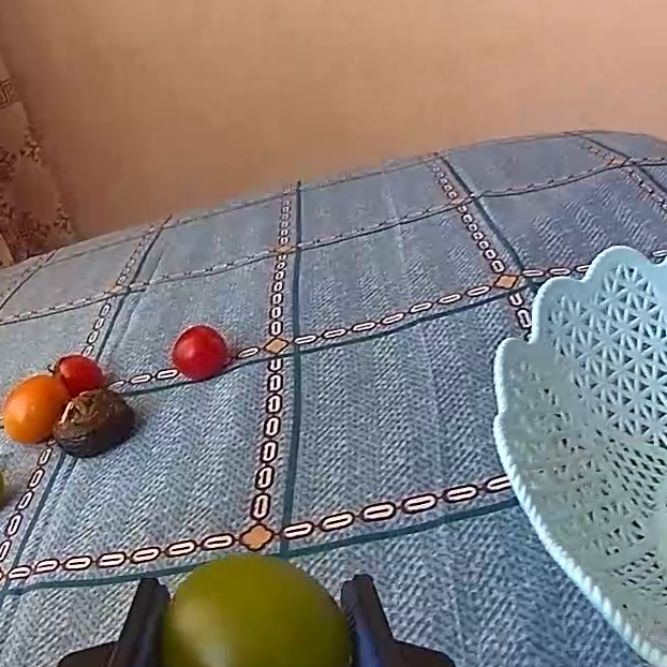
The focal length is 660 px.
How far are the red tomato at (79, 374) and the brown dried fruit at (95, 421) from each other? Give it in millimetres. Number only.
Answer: 52
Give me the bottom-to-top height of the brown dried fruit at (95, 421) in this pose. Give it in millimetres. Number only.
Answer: 22
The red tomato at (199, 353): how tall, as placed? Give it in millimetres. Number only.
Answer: 20
